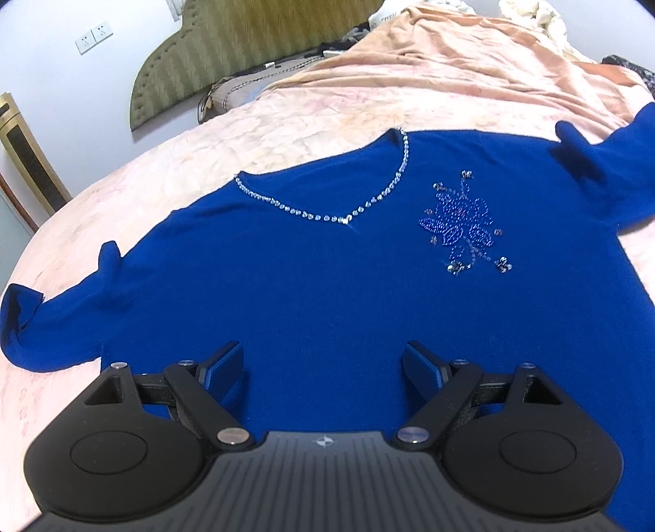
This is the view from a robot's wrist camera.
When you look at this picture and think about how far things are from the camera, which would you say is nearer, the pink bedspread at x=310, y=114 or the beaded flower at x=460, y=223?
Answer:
beaded flower
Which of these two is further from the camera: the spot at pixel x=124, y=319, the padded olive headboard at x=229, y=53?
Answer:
padded olive headboard at x=229, y=53
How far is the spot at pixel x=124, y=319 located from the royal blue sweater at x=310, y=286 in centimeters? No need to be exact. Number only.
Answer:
18
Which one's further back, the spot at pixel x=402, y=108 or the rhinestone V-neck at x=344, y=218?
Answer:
spot at pixel x=402, y=108
